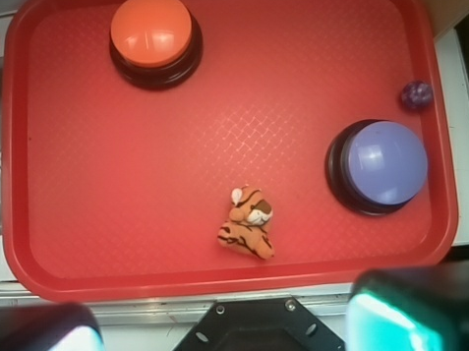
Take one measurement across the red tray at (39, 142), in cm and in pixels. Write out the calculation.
True size ≈ 40.3 cm
Edges: (1, 146), (444, 116)
Size in the image = √((444 − 1)² + (146 − 116)²) = 444 px
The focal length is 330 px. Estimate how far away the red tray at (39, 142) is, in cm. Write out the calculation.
Distance from the camera = focal length × true size / size in the image = 330 × 40.3 / 444 = 30.0 cm
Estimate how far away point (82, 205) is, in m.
0.286
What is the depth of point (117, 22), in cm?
27.1
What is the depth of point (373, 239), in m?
0.293
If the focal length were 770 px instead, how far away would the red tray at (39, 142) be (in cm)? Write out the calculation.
Distance from the camera = focal length × true size / size in the image = 770 × 40.3 / 444 = 69.9 cm
